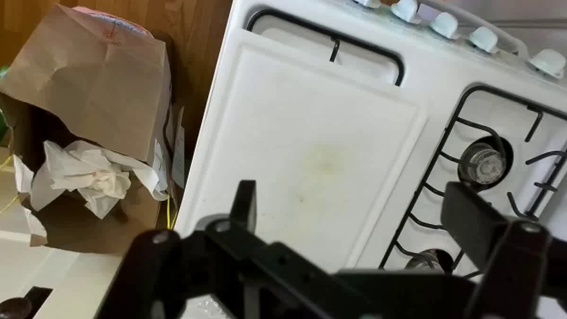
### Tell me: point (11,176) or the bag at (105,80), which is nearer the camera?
the bag at (105,80)

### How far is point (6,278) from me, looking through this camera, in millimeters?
789mm

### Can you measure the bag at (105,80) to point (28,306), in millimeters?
464mm

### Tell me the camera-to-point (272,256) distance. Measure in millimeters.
93mm

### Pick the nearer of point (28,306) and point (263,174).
point (263,174)

